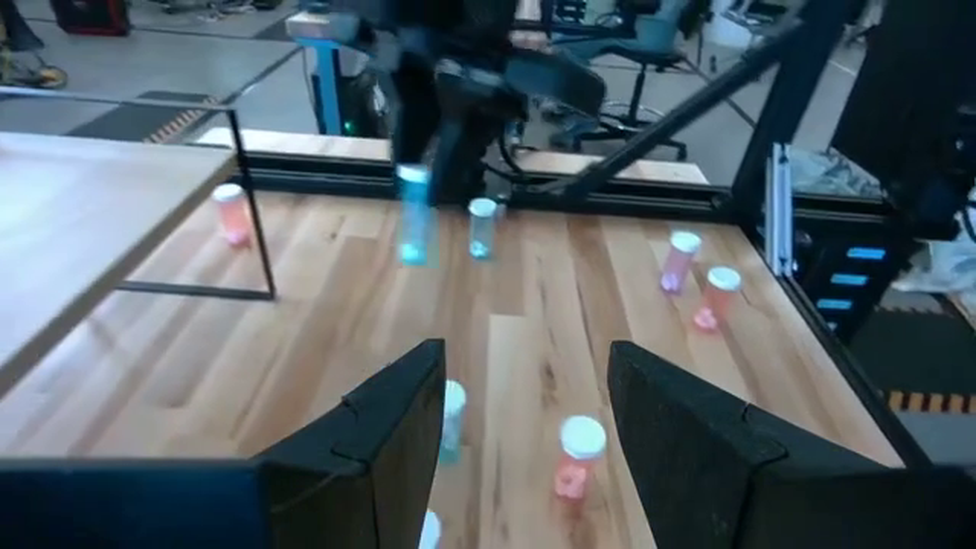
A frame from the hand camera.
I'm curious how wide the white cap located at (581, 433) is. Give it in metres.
0.027 metres

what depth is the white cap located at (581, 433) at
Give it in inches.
11.7 inches

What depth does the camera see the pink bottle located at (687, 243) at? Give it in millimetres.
479 millimetres

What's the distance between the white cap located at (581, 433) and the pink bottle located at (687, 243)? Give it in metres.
0.261 metres

